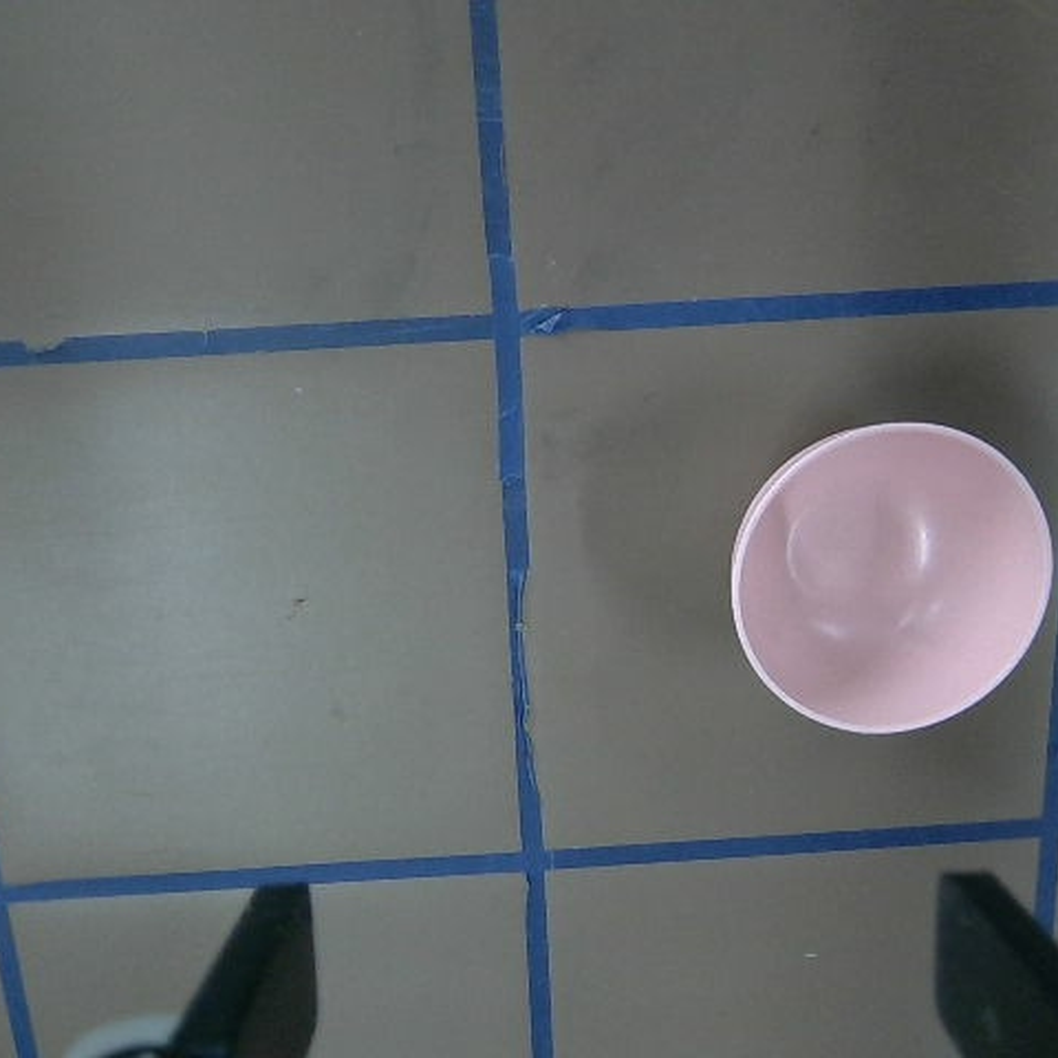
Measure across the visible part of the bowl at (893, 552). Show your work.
Physical size: about 11.8 cm
Edges: (732, 578), (1052, 578)
Size in pixels = 1052 - 732 = 320 px
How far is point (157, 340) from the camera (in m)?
0.40
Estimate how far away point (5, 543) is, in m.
0.42
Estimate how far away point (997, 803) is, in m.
0.46
